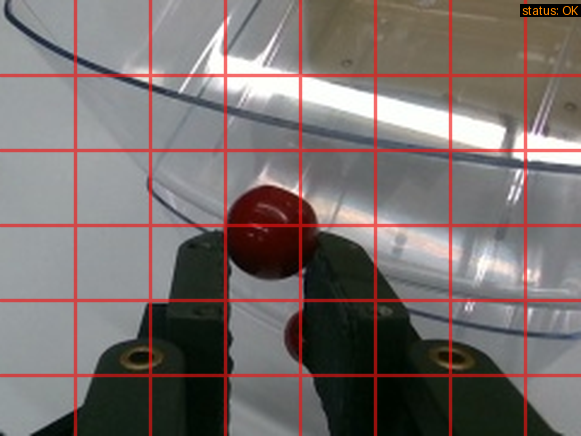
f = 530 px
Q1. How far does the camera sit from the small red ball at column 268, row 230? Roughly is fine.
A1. 0.10 m

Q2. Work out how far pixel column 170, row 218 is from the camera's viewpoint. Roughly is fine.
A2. 0.23 m

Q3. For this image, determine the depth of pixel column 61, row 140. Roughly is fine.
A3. 0.26 m

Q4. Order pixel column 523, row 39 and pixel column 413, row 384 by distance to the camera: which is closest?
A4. Pixel column 413, row 384

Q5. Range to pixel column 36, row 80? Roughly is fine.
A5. 0.30 m

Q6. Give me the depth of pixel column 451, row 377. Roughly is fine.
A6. 0.07 m

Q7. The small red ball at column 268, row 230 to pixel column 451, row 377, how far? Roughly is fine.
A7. 0.04 m

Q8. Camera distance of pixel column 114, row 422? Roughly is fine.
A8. 0.05 m

